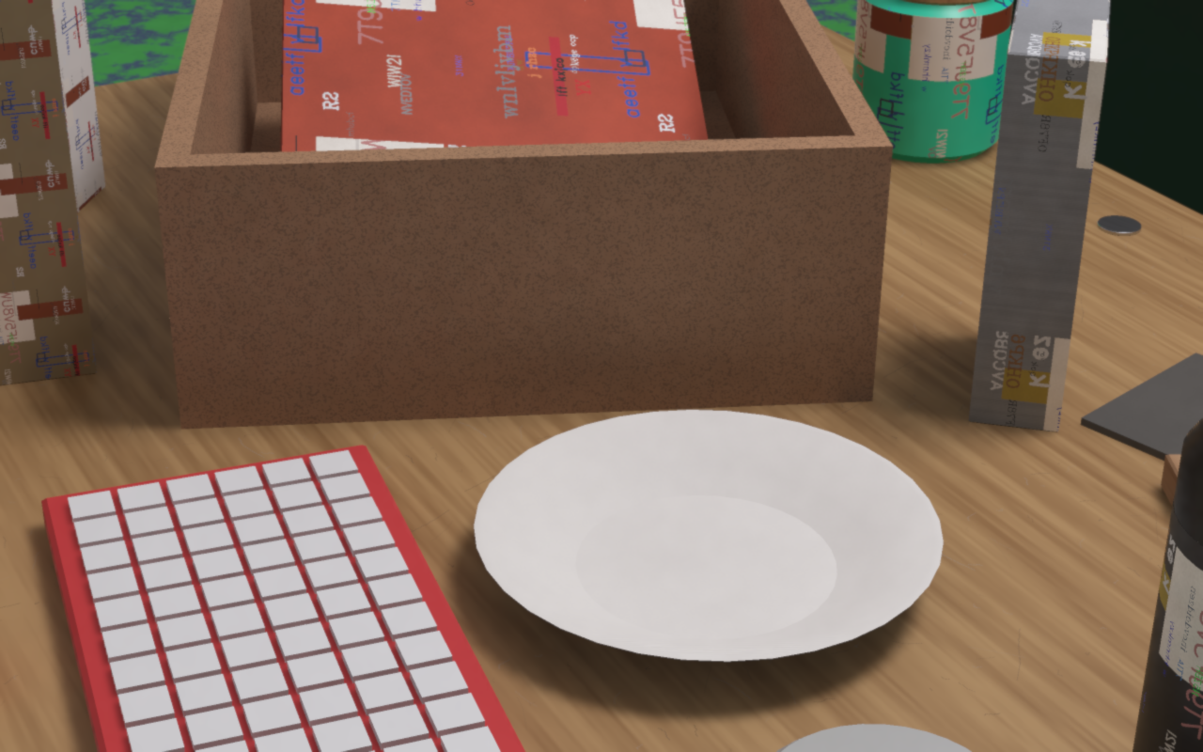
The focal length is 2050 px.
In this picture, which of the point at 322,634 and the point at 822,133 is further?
the point at 822,133

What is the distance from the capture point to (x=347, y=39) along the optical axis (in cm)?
108.2

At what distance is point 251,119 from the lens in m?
1.162

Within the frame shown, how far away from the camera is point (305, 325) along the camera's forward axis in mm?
858

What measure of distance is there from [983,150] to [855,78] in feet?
0.271

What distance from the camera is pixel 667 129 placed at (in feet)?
3.539

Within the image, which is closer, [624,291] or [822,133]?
[624,291]

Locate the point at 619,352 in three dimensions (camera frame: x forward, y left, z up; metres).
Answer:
(0.878, -0.008, 0.010)

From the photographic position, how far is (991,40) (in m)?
1.117

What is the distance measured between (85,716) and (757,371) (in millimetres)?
331

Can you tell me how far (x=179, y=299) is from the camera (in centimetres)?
84.6

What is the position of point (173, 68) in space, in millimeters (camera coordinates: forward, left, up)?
(4025, 841, 604)

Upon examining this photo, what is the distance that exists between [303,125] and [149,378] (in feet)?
0.595

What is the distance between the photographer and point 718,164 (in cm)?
84.1

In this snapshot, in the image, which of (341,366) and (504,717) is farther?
(341,366)

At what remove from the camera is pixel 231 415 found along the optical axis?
87.4cm

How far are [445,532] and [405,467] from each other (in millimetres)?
54
